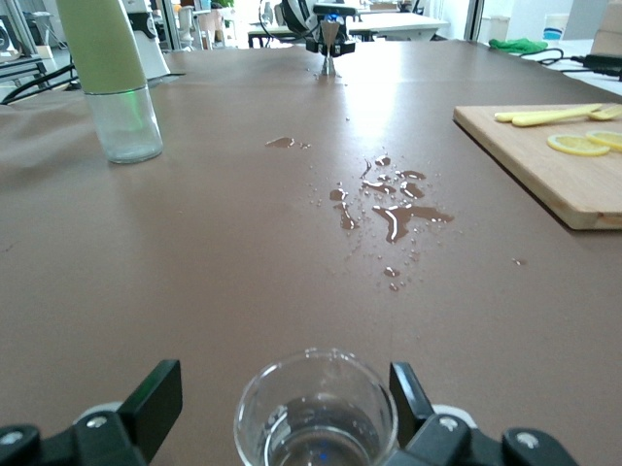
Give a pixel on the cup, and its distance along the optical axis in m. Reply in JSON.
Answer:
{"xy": [316, 416], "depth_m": 0.155}

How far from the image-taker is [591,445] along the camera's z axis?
159mm

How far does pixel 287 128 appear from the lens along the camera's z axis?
1.844 feet

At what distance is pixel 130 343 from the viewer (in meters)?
0.22

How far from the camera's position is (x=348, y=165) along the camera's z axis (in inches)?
16.98

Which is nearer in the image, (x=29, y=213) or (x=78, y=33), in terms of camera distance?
(x=29, y=213)

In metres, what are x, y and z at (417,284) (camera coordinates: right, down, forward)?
(0.069, 0.034, 0.251)

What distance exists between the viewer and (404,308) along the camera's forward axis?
0.764 ft

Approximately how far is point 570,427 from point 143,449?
0.18m

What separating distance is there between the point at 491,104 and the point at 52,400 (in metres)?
0.70

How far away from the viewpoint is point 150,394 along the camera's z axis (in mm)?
123

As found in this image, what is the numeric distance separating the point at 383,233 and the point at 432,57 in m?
1.01

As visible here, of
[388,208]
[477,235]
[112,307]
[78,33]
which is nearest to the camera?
[112,307]

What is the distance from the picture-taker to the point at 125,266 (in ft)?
0.92

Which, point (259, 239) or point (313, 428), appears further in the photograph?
point (259, 239)

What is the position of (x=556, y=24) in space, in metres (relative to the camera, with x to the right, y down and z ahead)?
(0.860, -0.745, 1.321)

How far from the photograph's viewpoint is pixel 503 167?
41.1 cm

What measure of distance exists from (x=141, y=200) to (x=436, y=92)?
590 millimetres
